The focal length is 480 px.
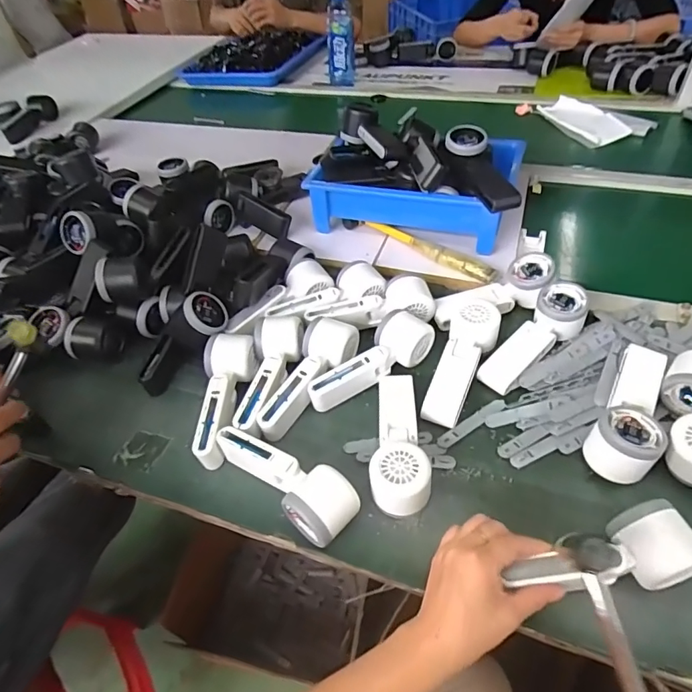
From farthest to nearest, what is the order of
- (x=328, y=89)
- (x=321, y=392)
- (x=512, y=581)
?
(x=328, y=89), (x=321, y=392), (x=512, y=581)

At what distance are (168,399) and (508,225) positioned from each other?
57.9 centimetres

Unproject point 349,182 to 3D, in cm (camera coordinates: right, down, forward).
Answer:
(0.6, -25.7, 74.5)

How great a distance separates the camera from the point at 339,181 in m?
0.750

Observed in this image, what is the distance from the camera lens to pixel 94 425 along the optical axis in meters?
0.601

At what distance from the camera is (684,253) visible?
4.060 feet

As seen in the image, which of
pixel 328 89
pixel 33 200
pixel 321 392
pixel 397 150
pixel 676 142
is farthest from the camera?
pixel 328 89

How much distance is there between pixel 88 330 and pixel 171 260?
14.8 cm

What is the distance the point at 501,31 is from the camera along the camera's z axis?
136.4cm

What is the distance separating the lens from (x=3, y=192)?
2.825 feet

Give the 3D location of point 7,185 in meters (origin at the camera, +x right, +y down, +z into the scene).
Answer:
(-0.615, -0.291, 0.863)

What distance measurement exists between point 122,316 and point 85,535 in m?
0.335

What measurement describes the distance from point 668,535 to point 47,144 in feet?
4.161

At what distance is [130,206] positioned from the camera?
28.32 inches

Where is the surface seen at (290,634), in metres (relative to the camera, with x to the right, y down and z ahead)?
(-0.121, 0.625, 1.029)

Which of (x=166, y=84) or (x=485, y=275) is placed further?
(x=166, y=84)

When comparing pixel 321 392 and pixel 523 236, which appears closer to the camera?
pixel 321 392

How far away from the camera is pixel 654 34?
1249 millimetres

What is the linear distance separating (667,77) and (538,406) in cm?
95.1

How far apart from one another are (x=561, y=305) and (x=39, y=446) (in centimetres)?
66.3

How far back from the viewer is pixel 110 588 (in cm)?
111.3

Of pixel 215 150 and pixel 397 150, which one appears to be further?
pixel 215 150

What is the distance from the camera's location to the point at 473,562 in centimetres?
36.3
